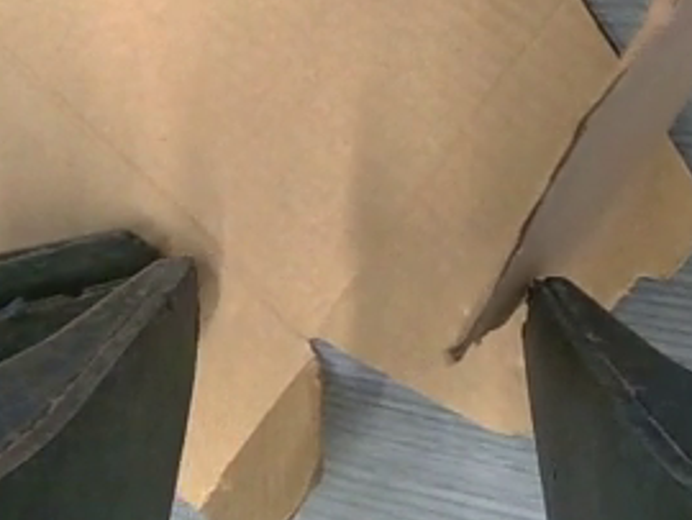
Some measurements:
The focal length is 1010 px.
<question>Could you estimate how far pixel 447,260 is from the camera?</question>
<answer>about 198 mm</answer>
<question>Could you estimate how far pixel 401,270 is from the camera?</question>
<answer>about 202 mm</answer>
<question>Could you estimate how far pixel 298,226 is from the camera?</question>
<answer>about 210 mm</answer>
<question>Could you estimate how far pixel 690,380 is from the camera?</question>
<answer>about 102 mm</answer>
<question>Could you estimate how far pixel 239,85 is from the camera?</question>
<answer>about 213 mm</answer>
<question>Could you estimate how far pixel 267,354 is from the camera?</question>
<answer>about 216 mm</answer>
